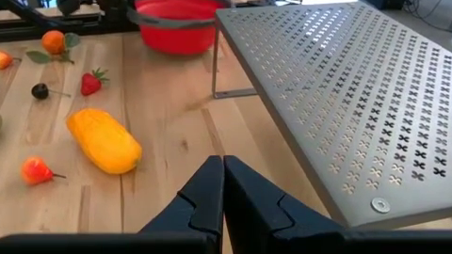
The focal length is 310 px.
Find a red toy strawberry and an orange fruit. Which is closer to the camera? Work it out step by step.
Red toy strawberry: pixel (92, 79), depth ≈ 47.3 cm
Orange fruit: pixel (53, 39), depth ≈ 56.1 cm
Comparison: 47.3 < 56.1
Closer to the camera: red toy strawberry
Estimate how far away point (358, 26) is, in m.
0.36
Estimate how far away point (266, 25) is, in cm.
36.1
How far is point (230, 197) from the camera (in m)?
0.09
